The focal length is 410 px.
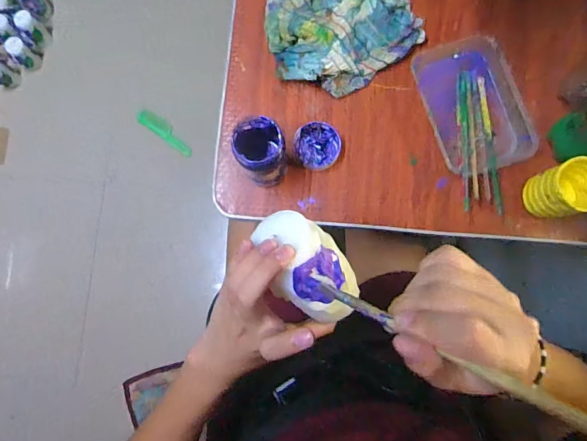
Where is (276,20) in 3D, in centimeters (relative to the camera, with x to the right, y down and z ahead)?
(-2.1, -24.3, 49.5)

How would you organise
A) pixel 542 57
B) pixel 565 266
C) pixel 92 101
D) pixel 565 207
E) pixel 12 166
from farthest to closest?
pixel 92 101
pixel 12 166
pixel 565 266
pixel 542 57
pixel 565 207

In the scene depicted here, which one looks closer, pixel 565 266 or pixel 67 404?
pixel 565 266

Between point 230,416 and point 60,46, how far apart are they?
4.198 feet

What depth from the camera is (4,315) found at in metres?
1.339

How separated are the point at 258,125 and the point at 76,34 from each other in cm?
119.1

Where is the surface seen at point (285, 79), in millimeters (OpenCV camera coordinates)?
(-10, -178, 512)

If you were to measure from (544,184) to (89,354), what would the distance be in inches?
48.19

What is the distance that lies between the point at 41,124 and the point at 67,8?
37.0 centimetres

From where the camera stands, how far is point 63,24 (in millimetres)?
1270

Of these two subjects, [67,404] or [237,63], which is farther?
[67,404]

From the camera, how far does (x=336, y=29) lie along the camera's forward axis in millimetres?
492

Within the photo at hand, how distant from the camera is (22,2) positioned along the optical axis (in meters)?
1.176

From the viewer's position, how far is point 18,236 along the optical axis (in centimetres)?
126.7

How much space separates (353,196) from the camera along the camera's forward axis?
0.506m

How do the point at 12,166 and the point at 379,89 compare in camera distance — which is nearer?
the point at 379,89

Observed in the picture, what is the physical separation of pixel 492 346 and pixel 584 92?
1.321 ft

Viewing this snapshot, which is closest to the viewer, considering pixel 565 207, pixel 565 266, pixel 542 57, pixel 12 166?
pixel 565 207

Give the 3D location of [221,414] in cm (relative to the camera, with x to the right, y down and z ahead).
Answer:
(-8.6, 23.3, 48.9)

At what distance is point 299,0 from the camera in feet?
1.649

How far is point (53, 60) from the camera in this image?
126.4 cm

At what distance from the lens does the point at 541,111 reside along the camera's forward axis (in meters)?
0.507

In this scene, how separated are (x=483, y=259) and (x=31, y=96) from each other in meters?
1.324
